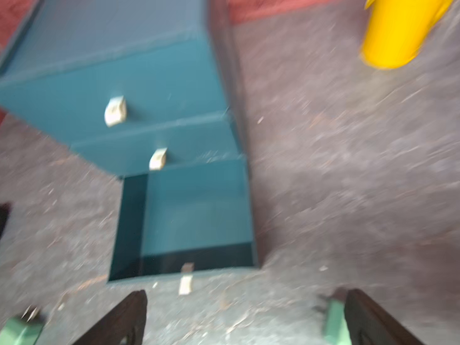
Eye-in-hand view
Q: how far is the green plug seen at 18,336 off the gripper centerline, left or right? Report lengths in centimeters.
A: 30.7 cm left, approximately.
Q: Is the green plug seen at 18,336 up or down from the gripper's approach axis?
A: Go down.
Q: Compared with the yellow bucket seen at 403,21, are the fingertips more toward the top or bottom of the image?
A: The fingertips are nearer the bottom of the image than the yellow bucket seen at 403,21.
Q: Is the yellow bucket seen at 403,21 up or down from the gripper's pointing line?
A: Go up.
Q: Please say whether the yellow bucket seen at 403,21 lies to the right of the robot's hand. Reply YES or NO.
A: YES
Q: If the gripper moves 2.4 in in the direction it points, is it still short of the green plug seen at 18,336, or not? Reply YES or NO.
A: YES
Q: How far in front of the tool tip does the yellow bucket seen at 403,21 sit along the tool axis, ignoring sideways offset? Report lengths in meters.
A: Roughly 0.317 m.
